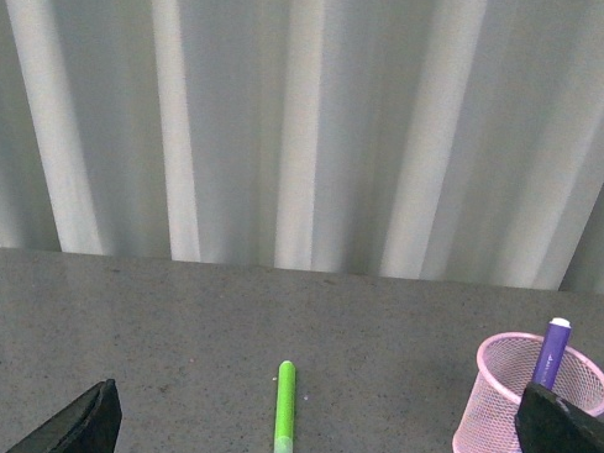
gripper advance needed to reach the dark purple marker pen: 22.8 centimeters
lateral gap from the jaws to the dark purple marker pen: 20.9 centimeters right
